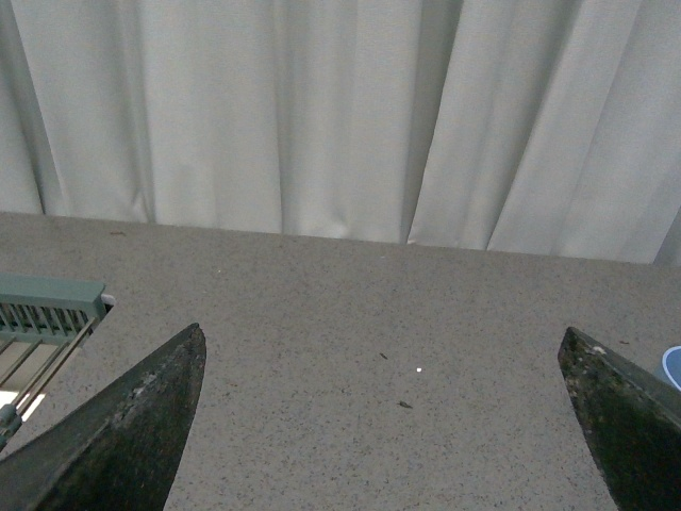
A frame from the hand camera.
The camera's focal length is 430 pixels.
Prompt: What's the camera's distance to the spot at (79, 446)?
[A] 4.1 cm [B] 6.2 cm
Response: [B] 6.2 cm

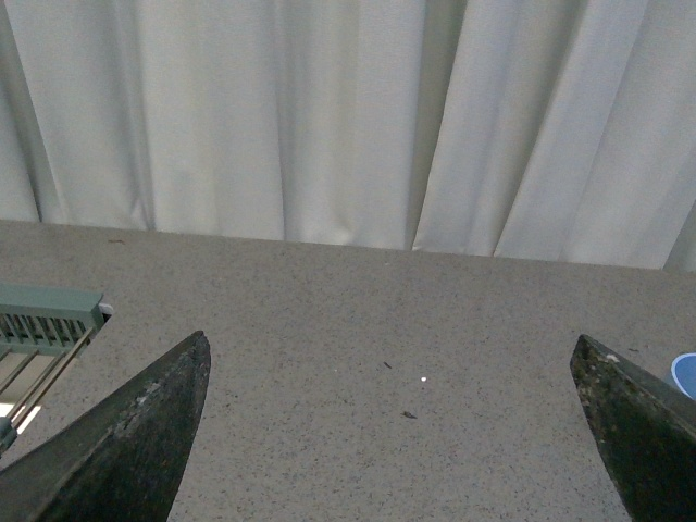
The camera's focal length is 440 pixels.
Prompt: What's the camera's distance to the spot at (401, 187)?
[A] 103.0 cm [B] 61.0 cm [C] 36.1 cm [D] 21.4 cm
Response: [B] 61.0 cm

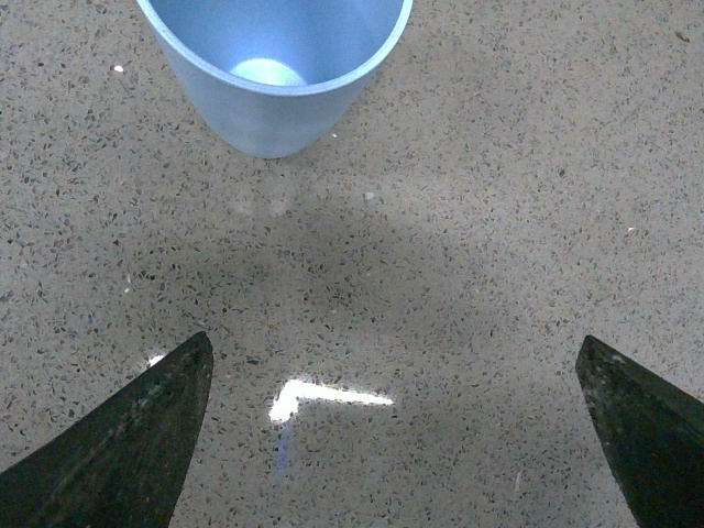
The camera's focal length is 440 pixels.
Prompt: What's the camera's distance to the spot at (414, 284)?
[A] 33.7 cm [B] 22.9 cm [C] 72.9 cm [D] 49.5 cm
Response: [B] 22.9 cm

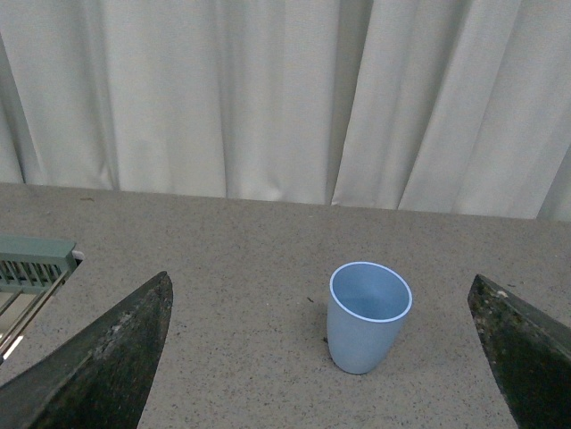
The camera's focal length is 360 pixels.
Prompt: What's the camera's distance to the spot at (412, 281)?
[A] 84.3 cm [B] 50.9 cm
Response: [B] 50.9 cm

